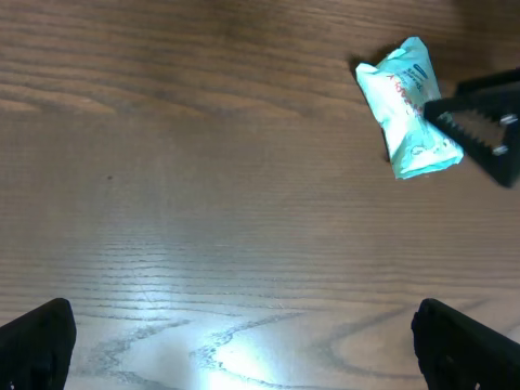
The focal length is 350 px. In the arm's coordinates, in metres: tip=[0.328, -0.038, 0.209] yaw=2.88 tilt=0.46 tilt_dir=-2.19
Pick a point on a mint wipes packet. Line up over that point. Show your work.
Mint wipes packet: at (398, 82)
Spot straight below the gripper: (197, 227)
Gap right in the image ≈ 0.169 m
Gap up in the image ≈ 0.127 m
Image right, in the arm's axes = (cos(yaw), sin(yaw)) = (cos(2.88), sin(2.88)) = (-0.966, 0.259)
Image up, in the arm's axes = (-sin(yaw), cos(yaw)) = (-0.259, -0.966)
Move = gap right × image right + gap up × image up = 0.169 × (-0.966, 0.259) + 0.127 × (-0.259, -0.966) = (-0.196, -0.079) m
Target = tip + move = (0.328, -0.038) + (-0.196, -0.079) = (0.132, -0.117) m
Distance to move = √((-0.196)² + (-0.079)²) = 0.211 m
Lined up before the move (within 0.02 m)? 0.211 ≥ 0.02, so no
